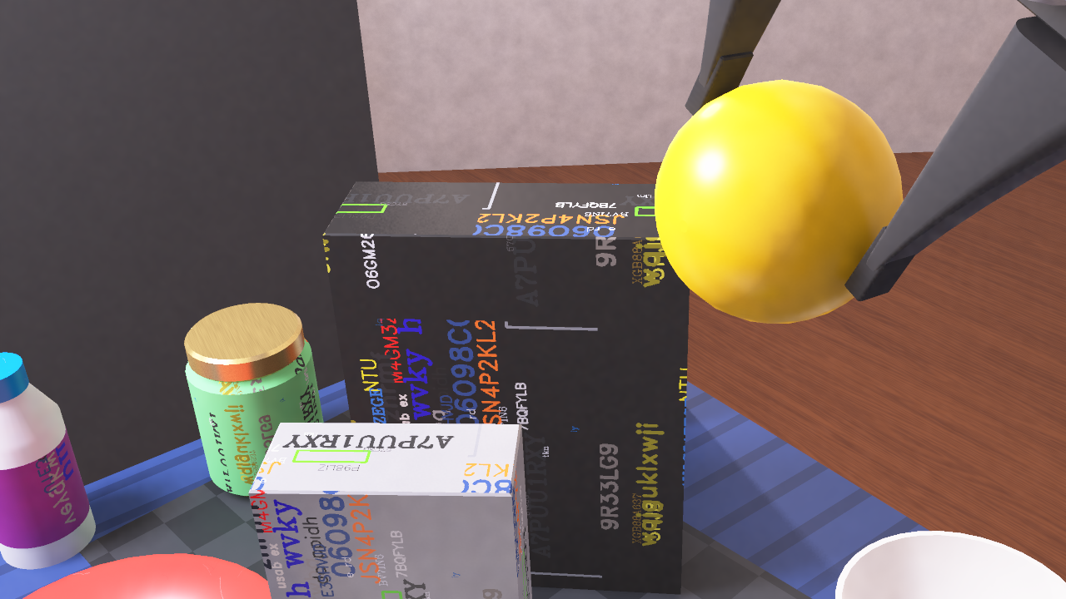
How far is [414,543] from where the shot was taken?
374mm

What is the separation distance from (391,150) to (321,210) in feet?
7.973

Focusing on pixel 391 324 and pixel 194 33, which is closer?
pixel 391 324

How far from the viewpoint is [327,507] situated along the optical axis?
1.209ft

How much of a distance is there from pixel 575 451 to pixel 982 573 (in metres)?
0.207

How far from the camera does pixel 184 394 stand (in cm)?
102.0

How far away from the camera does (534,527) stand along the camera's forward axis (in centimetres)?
56.4

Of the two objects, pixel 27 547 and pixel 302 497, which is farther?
pixel 27 547

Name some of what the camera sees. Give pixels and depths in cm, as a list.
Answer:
- ball (774,200): 27.7 cm
- box (532,351): 51.1 cm

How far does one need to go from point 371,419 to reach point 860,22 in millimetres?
2985

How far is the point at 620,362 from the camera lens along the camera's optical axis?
0.508 metres

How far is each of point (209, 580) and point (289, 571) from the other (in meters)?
0.219

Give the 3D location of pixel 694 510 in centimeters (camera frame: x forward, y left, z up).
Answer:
(63.2, -9.1, -11.9)

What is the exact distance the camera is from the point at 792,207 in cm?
27.6

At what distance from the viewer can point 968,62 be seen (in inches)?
128.79

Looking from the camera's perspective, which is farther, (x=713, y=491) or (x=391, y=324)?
(x=713, y=491)

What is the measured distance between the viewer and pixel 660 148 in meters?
3.412

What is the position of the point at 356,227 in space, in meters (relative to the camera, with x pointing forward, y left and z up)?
(0.497, 0.079, 0.032)
